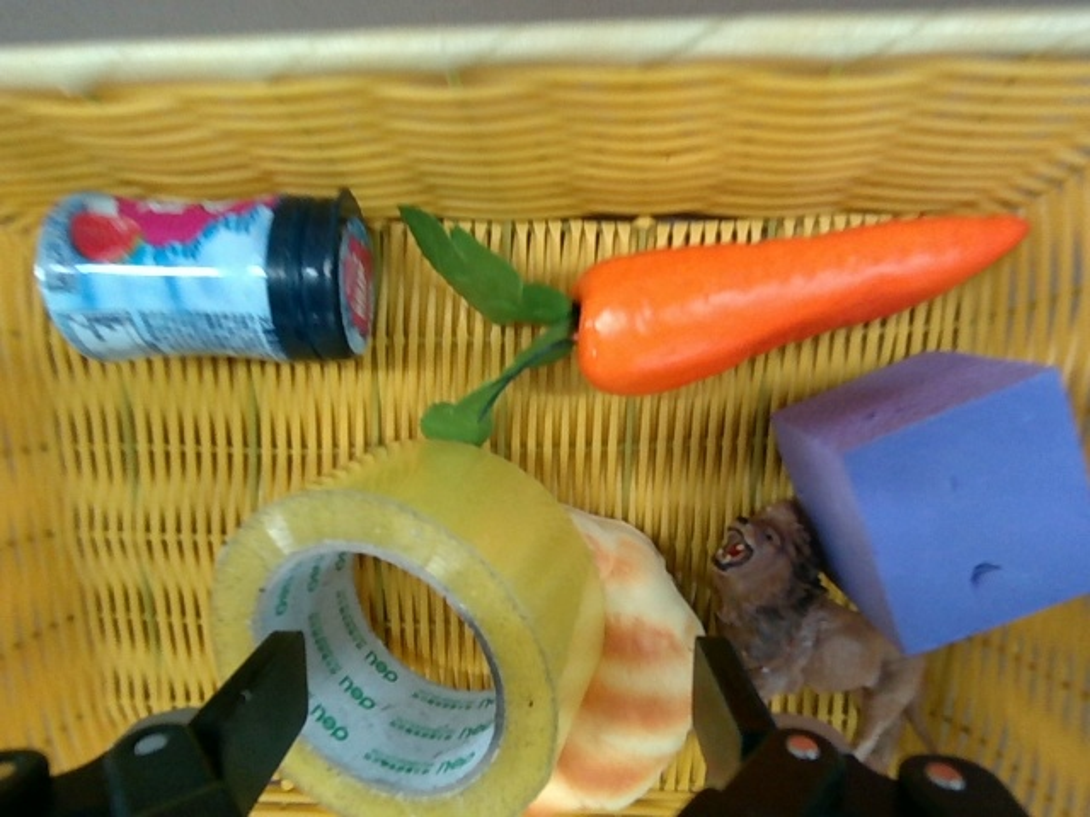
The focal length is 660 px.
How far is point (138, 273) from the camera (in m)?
0.173
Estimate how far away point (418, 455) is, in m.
0.202
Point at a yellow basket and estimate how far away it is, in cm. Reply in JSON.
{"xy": [573, 162], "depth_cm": 18.6}
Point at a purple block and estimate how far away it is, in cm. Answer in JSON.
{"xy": [937, 468], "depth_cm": 17.1}
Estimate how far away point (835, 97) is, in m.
0.162
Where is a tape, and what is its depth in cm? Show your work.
Position in the image: (392, 741)
Endpoints: (213, 628), (602, 628)
Apparent size = 602 - 213 = 389 px
True size ~ 11.8 cm
Depth = focal length * true size / apparent size = 660 * 11.8 / 389 = 20.0 cm
